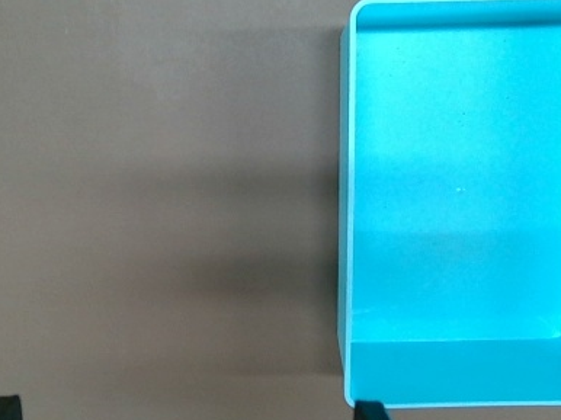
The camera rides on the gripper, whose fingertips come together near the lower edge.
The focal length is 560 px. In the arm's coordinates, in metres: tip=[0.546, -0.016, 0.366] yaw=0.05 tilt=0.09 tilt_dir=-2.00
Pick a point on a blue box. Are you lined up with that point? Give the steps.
Blue box: pixel (489, 372)
Spot straight below the gripper: (231, 195)
Offset right in the image ≈ 0.229 m
Offset up in the image ≈ -0.151 m
Image right, in the arm's axes = (cos(yaw), sin(yaw)) = (cos(0.05), sin(0.05)) = (0.999, 0.050)
Image up, in the arm's axes = (-sin(yaw), cos(yaw)) = (-0.050, 0.999)
Move = offset right * image right + offset up * image up = 0.229 * (0.999, 0.050) + (-0.151) * (-0.050, 0.999) = (0.236, -0.139) m
Target = tip + move = (0.546, -0.016) + (0.236, -0.139) = (0.782, -0.155) m
Length of the move = sqrt(0.236^2 + (-0.139)^2) = 0.274 m
Lined up (within 0.02 m)? 0.274 >= 0.02, so no
